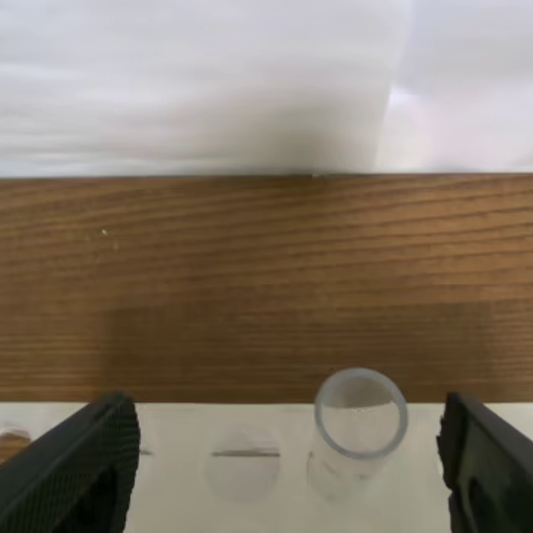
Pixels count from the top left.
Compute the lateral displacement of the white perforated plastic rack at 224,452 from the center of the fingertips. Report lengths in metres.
Just about 0.017 metres to the left.
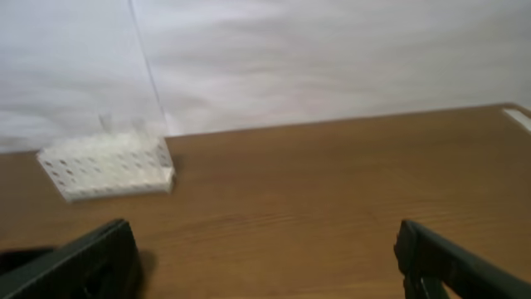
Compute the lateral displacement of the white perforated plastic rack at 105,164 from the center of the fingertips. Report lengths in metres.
Just about 0.266 metres to the left.
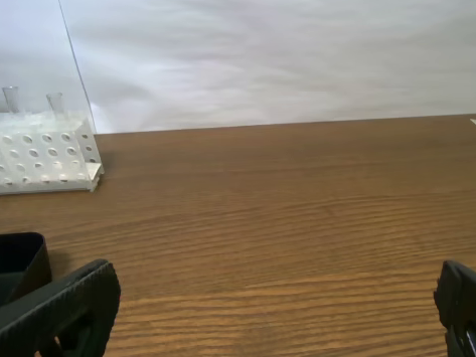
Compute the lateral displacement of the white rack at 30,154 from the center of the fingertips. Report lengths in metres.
Just about 0.322 metres to the left.
